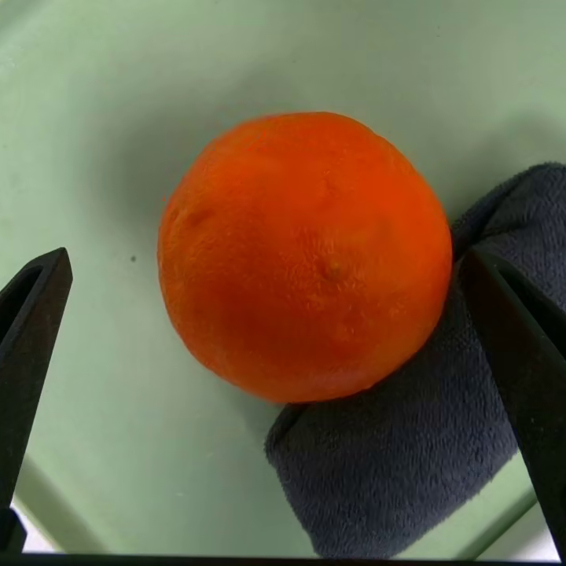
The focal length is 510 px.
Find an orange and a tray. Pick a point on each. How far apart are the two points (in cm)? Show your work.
Orange: at (304, 252), depth: about 10.1 cm
Tray: at (17, 154), depth: about 17.3 cm
Difference across the image: about 9.4 cm
Depth difference = 17.3 - 10.1 = 7.2 cm
Straight-line distance = sqrt(difference across the image^2 + depth difference^2) = sqrt(9.4^2 + 7.2^2) = 11.8 cm
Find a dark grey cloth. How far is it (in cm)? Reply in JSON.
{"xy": [384, 454], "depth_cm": 13.5}
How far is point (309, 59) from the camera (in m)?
0.163
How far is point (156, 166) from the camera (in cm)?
17.2
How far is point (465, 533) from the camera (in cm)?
18.8
